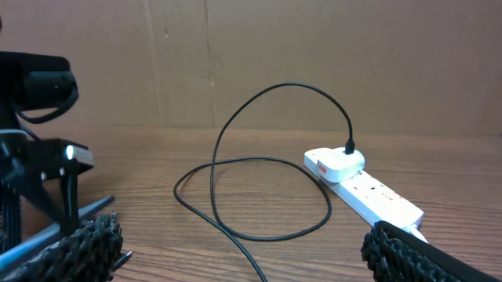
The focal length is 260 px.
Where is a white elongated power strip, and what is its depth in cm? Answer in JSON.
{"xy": [377, 203], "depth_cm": 33.3}
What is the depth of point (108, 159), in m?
0.518
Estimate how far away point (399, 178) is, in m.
0.431
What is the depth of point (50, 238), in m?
0.255
